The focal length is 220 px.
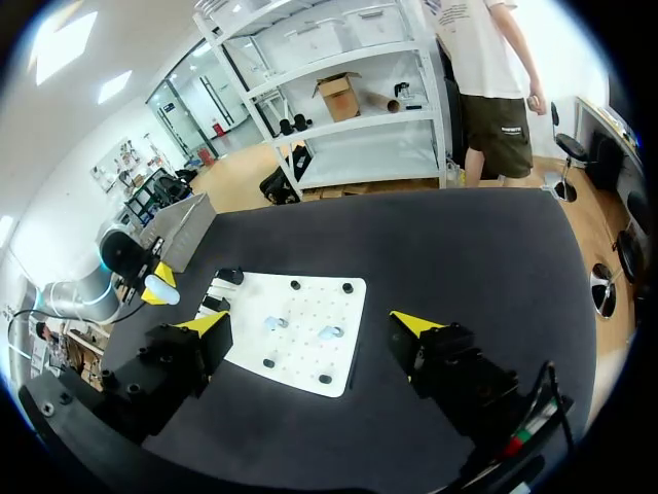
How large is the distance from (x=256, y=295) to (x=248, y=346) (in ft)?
0.283

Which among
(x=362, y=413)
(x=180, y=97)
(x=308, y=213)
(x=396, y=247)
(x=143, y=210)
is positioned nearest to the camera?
(x=362, y=413)

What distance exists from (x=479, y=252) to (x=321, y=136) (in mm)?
1874

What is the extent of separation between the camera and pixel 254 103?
123.2 centimetres

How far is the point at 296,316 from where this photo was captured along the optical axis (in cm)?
28.7

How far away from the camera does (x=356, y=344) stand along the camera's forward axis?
237 mm

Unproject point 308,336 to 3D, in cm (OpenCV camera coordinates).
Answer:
(-1.0, 12.3, 26.1)

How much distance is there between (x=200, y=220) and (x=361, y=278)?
471 mm

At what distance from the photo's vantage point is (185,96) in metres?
2.959

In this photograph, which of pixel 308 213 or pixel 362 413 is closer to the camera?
pixel 362 413

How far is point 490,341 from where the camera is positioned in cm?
16.7

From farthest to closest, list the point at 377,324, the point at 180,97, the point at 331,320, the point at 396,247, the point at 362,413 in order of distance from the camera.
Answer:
the point at 180,97 > the point at 396,247 > the point at 331,320 > the point at 377,324 > the point at 362,413

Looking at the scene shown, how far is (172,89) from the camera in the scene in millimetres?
2752

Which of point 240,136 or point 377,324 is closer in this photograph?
point 377,324

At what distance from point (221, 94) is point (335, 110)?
308.8cm

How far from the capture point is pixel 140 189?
102.96 inches

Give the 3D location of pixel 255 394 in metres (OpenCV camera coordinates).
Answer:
(-0.082, 0.207, 0.229)

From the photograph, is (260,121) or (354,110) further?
(260,121)

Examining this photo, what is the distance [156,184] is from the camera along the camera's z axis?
2070 millimetres

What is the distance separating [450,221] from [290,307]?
0.909ft

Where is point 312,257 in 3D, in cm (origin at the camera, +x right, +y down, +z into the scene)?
(-0.8, 2.8, 35.5)

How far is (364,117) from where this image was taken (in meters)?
1.113

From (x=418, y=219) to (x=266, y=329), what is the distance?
287 millimetres
